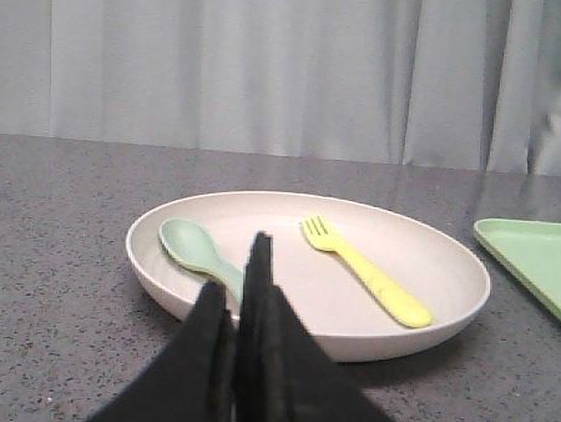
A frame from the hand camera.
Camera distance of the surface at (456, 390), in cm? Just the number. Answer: 31.2
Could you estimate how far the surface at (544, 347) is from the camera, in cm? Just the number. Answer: 36.4
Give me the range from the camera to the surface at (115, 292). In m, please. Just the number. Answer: 0.371
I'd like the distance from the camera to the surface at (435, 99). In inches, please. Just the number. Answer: 29.8
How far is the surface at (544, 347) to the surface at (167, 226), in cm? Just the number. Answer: 24.5
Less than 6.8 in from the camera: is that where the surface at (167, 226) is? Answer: No
